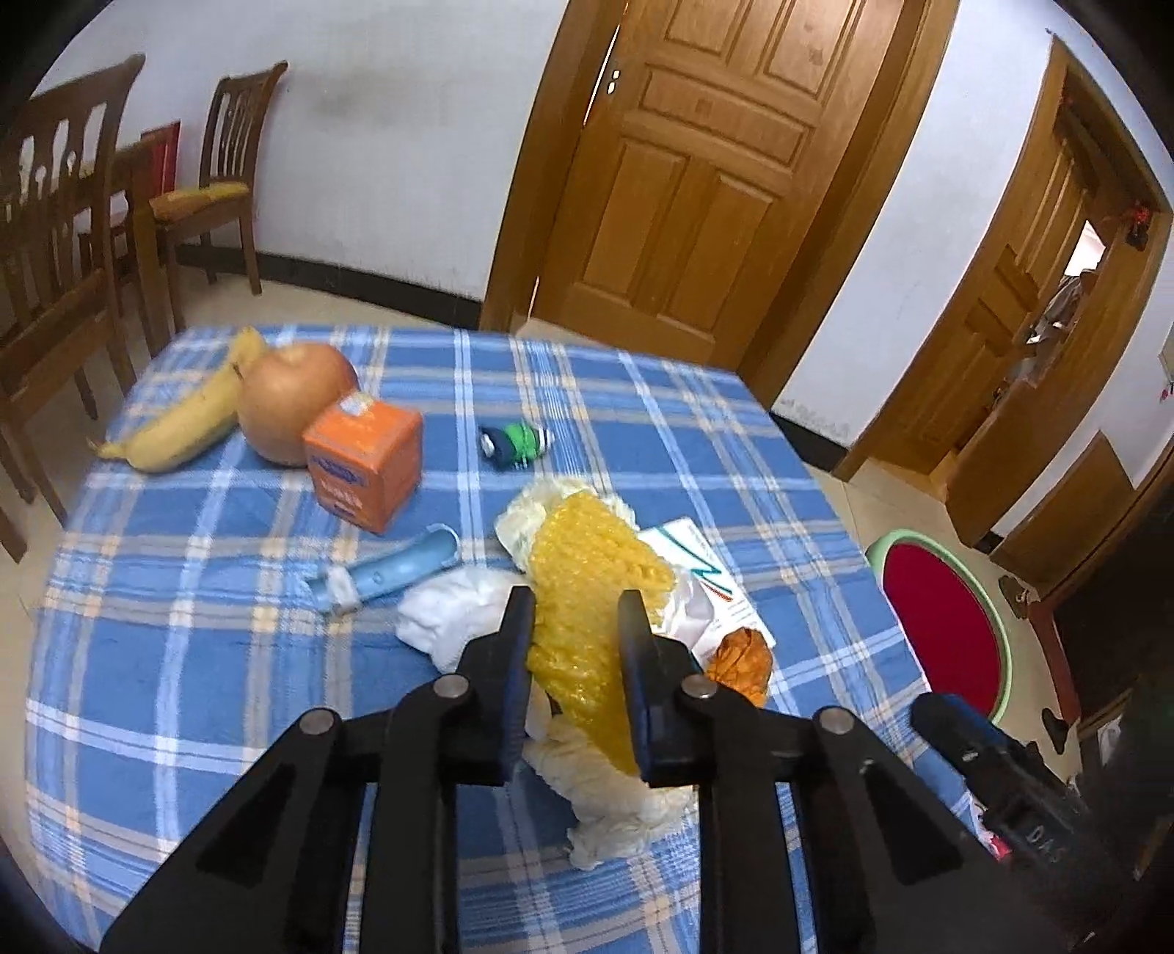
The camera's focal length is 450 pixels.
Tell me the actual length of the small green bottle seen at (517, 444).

4.3 centimetres end to end.

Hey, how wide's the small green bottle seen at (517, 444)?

Approximately 2.8 centimetres.

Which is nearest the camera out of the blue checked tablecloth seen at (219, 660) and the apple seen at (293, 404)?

The blue checked tablecloth is nearer the lens.

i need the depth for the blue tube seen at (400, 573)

Approximately 19.5 centimetres.

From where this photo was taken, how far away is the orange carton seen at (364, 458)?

Maybe 17.8 centimetres.

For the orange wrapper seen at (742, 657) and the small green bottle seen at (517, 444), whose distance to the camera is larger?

It's the small green bottle.

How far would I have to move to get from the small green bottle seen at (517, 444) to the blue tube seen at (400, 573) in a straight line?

About 10.4 centimetres, straight-line.

